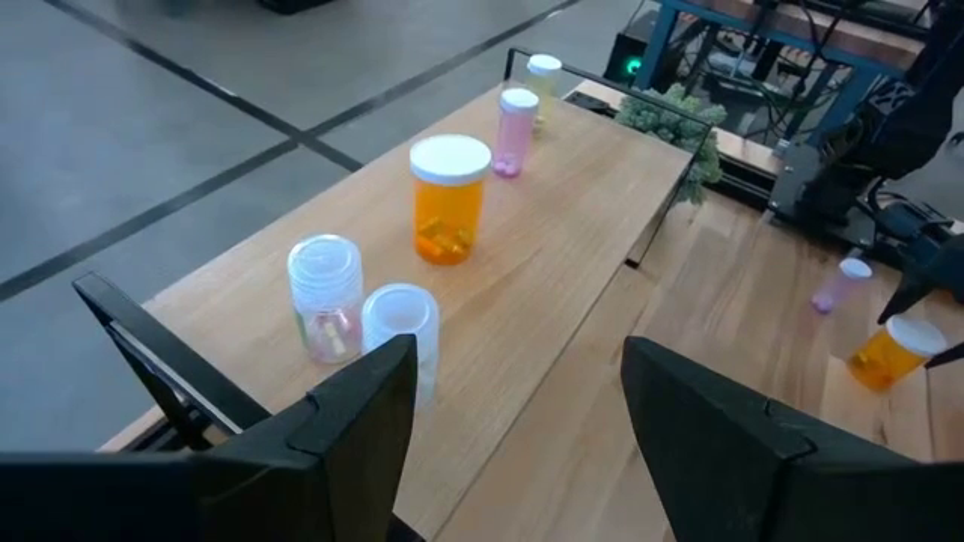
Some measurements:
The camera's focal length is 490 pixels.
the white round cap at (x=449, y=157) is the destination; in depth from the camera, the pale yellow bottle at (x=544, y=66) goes closer
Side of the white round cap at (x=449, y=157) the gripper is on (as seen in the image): right
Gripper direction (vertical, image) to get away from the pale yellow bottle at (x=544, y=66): down.
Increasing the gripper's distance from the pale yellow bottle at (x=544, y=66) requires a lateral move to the left.
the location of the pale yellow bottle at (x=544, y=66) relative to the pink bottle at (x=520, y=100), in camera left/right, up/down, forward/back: 1 in to the right, 2 in up and 2 in forward
